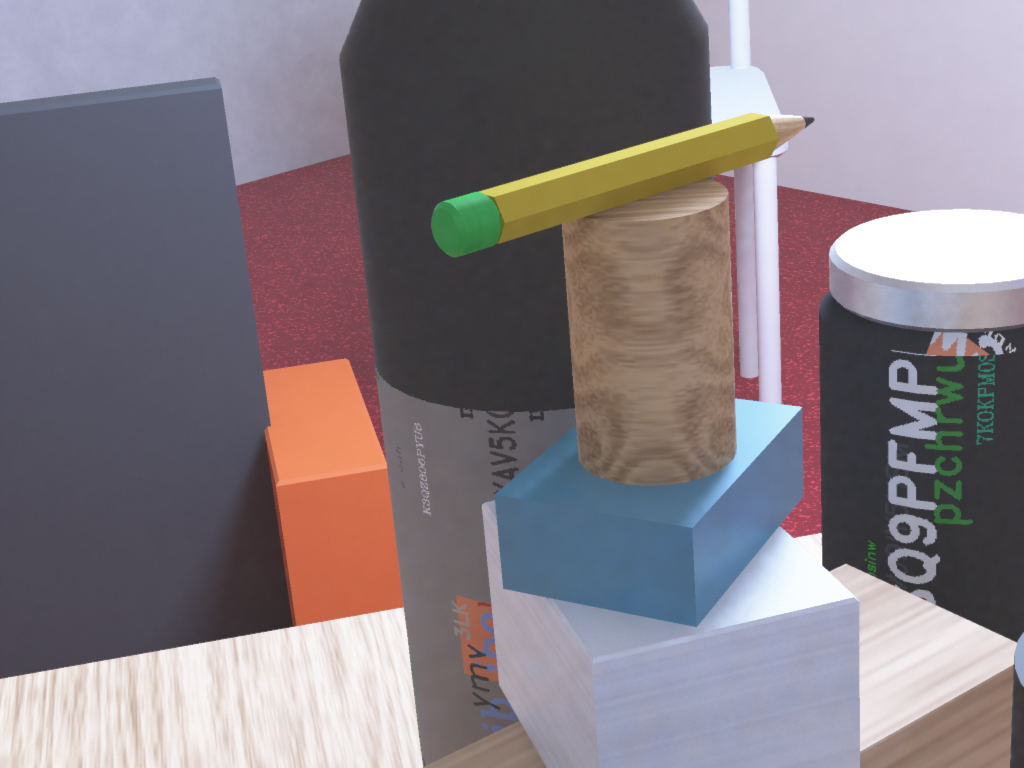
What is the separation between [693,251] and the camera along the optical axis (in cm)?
31.2

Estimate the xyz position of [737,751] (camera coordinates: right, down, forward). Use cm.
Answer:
(4.4, 7.1, 32.7)

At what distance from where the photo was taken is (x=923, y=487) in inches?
19.69

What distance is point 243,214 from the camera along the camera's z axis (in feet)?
11.652

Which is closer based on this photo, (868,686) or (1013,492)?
(868,686)

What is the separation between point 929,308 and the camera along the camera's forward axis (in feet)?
1.581

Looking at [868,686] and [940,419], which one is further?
[940,419]

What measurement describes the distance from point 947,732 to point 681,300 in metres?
0.130

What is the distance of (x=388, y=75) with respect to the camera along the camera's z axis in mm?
373

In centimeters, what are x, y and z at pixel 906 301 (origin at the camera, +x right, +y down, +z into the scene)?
(11.3, -2.4, 48.5)

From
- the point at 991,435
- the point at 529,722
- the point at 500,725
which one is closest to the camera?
the point at 529,722

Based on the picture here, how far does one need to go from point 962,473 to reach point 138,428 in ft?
4.556

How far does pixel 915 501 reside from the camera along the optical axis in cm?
50.3

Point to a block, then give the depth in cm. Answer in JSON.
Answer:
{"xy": [687, 679], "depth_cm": 31.8}

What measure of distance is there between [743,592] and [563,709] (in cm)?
4.3

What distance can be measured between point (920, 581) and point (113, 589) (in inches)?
57.02

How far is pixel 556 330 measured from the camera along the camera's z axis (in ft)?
1.256

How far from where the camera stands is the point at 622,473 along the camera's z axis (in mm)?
329
